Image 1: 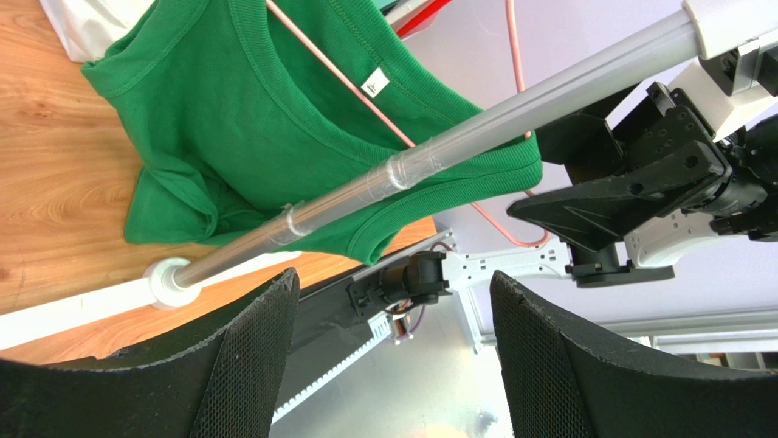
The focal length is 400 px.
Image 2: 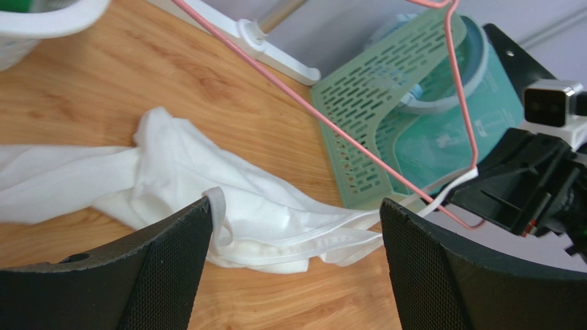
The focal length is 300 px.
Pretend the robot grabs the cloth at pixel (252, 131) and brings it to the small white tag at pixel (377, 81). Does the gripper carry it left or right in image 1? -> Right
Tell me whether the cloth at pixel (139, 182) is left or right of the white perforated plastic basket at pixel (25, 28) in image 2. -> Right
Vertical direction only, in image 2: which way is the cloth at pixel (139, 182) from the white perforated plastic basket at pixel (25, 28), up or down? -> Down
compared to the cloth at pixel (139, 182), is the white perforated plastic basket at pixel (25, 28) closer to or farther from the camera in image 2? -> Closer
